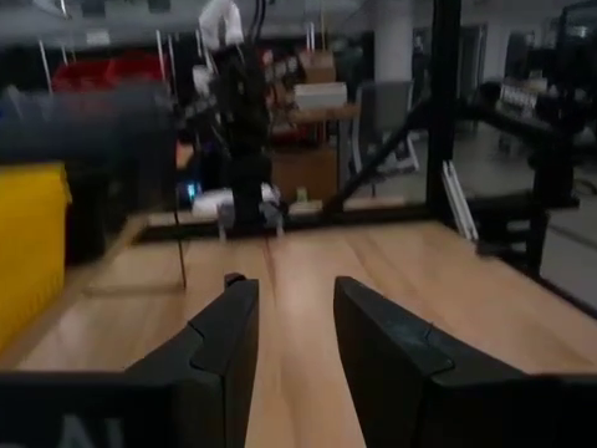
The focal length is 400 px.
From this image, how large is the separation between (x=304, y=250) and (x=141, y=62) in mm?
4719

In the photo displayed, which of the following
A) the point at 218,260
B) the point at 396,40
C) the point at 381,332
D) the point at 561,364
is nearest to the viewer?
the point at 381,332

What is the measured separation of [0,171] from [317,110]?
7.145 ft

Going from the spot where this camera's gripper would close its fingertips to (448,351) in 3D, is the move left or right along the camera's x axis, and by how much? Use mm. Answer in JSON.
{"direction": "right", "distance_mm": 23}

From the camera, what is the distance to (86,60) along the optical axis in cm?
446.3

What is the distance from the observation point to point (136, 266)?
63.9cm

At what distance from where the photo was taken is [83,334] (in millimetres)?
454

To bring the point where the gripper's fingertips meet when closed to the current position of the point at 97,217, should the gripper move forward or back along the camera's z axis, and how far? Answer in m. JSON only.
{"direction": "forward", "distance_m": 0.210}

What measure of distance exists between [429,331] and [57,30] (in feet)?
18.116

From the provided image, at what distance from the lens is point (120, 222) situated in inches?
14.02

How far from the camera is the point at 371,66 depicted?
432.3 centimetres

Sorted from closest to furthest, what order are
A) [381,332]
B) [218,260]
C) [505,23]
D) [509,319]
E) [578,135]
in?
1. [381,332]
2. [509,319]
3. [218,260]
4. [578,135]
5. [505,23]

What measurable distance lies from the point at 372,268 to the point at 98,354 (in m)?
0.382

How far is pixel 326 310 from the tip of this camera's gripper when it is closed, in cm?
39.4

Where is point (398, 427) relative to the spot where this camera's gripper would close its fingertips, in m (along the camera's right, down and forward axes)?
(0.016, 0.015, -0.039)

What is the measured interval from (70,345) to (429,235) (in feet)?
1.897

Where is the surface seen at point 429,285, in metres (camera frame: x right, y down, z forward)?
(0.173, 0.082, 0.547)

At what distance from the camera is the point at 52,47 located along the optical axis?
4.356 m

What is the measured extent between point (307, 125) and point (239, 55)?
2.056 m

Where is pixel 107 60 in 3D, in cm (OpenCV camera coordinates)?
(-221.3, -189.7, 449.8)

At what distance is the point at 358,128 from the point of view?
2900 millimetres

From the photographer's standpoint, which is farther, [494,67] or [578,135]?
[494,67]

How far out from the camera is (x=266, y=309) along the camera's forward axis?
19.69 inches

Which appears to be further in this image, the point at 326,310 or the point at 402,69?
the point at 402,69

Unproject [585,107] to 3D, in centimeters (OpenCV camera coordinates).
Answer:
(50.2, -20.4, 74.6)

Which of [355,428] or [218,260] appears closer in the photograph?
[355,428]

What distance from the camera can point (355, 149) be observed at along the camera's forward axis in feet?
9.959
